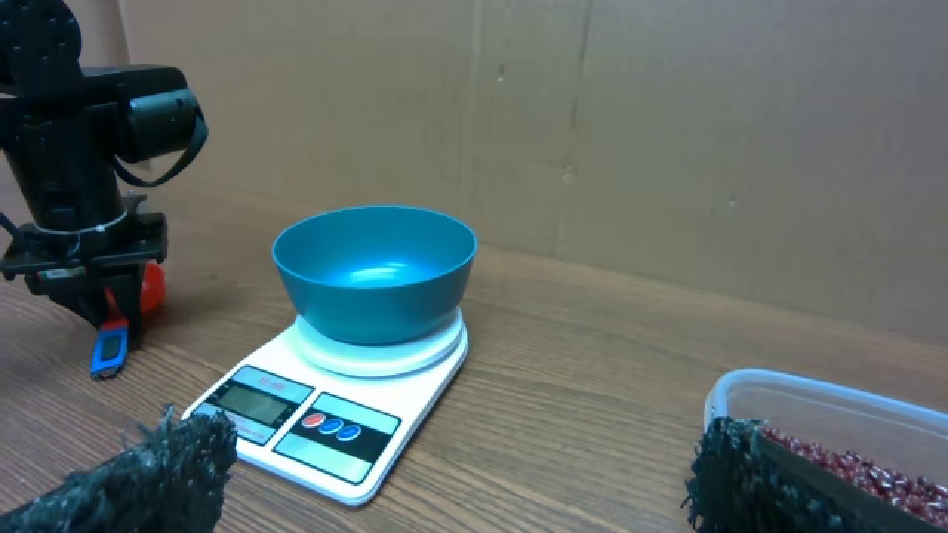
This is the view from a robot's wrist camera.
- the white scale near x=328, y=400/the bright blue bowl near x=374, y=261 closer to jaws: The white scale
